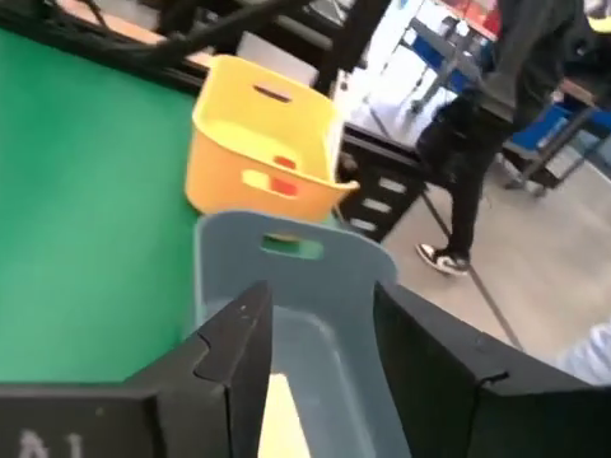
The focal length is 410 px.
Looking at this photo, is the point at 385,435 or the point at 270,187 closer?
the point at 385,435

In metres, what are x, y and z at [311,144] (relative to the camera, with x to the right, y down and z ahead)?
(0.006, -0.096, 0.473)

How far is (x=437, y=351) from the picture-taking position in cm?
7.0

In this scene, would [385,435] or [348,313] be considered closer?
[385,435]

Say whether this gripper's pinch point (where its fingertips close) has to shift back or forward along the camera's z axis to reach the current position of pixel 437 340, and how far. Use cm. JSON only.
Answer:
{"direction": "back", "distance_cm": 3.8}

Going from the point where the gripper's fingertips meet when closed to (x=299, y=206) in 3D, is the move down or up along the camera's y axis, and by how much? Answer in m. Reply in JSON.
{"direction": "up", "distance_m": 0.038}

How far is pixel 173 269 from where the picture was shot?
0.291 metres

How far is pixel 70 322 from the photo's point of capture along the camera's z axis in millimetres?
226

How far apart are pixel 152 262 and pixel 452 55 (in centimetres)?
409.9

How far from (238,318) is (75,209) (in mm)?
260

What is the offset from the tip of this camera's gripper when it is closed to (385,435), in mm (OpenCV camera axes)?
(44, 104, 138)

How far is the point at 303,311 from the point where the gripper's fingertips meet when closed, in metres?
0.197

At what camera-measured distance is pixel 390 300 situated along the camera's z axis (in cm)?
9.3

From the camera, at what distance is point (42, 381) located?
199 millimetres

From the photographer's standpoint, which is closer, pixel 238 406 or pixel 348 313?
pixel 238 406

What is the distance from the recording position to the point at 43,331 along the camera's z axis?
0.706 feet

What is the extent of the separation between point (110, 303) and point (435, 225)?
2.083 meters

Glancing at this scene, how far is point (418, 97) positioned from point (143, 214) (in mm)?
3958

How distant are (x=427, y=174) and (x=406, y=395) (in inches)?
24.66

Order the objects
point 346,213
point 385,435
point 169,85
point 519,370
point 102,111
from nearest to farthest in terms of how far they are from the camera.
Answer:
point 519,370
point 385,435
point 102,111
point 169,85
point 346,213

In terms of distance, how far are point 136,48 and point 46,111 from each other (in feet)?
0.525

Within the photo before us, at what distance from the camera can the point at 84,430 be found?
1.38 inches

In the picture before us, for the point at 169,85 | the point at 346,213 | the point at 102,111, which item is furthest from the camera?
the point at 346,213

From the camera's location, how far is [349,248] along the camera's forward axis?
0.935 ft

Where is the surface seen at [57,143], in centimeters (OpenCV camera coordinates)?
(-20.6, -7.1, 33.0)

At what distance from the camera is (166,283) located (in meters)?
0.280

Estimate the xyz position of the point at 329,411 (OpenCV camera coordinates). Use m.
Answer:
(0.014, 0.115, 0.260)
